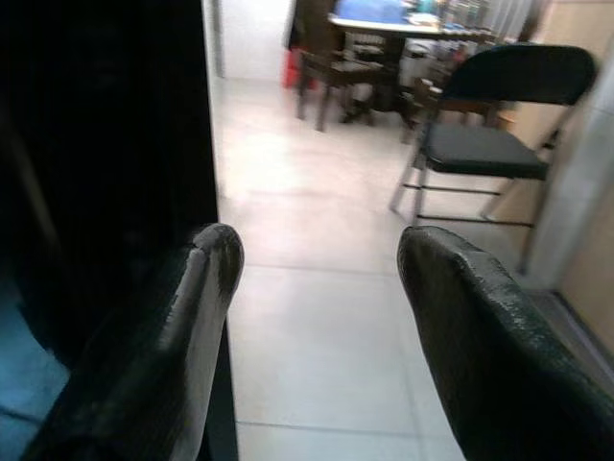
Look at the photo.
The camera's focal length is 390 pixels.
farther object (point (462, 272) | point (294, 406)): point (294, 406)
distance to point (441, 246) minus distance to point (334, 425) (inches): -29.3
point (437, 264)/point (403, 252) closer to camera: point (437, 264)
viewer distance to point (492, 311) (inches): 2.4
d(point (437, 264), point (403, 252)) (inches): 1.1
